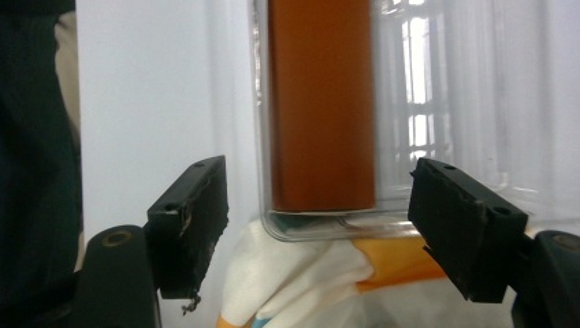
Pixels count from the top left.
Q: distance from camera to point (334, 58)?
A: 18.4 cm.
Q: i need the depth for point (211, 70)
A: 20.6 cm.
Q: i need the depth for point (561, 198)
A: 20.4 cm.
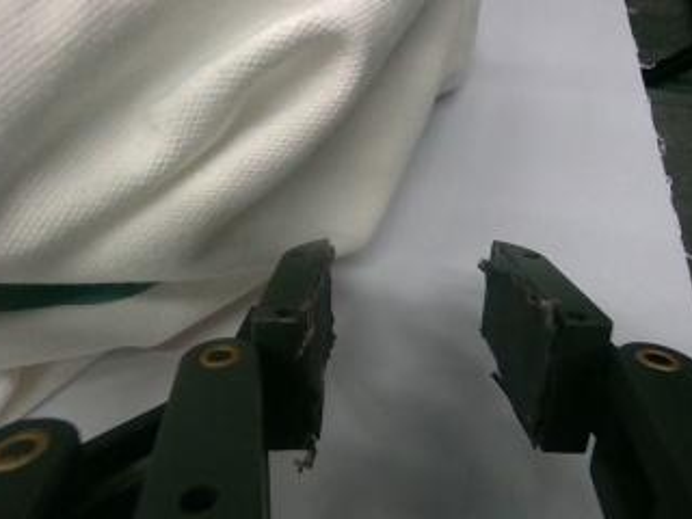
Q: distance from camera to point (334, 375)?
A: 12.0 cm.
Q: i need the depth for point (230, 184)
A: 8.7 cm.
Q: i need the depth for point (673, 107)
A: 112.8 cm.
